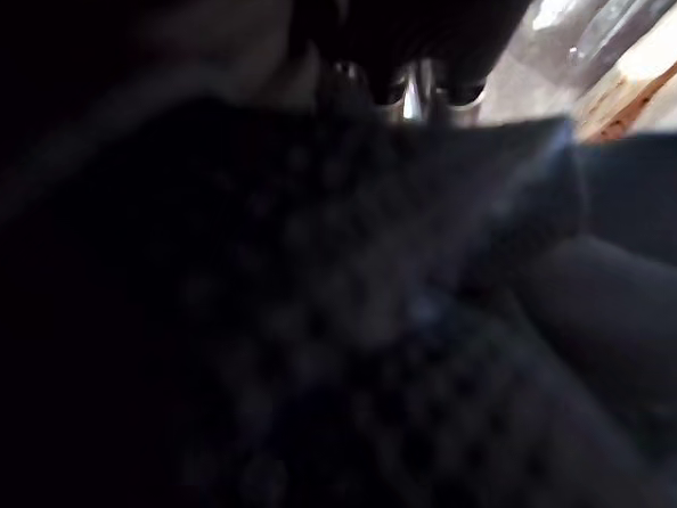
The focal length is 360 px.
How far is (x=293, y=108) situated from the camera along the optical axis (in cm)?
7.0

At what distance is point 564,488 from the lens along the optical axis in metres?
0.042

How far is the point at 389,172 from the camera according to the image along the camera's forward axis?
0.203 feet

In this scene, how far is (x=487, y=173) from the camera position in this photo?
0.221ft

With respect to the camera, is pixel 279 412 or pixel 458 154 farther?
pixel 458 154

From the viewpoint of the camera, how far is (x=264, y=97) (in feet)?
0.216

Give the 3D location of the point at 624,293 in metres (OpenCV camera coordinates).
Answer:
(0.049, 0.007, 0.063)

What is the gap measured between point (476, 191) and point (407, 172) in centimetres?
1.4

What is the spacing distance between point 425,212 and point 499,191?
0.053 feet

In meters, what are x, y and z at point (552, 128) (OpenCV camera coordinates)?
(0.044, -0.026, 0.076)

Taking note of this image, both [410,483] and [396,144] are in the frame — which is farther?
[396,144]

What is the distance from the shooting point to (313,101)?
8.1 cm

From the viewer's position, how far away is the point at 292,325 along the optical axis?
48 mm

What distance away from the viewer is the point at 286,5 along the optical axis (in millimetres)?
61

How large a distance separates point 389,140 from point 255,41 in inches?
1.07

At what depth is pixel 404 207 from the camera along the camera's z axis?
0.200ft

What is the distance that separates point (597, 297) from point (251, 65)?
0.071 m

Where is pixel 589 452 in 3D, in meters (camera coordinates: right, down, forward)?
(0.032, 0.026, 0.046)

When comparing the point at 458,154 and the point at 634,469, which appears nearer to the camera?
the point at 634,469

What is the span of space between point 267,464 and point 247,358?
13 mm
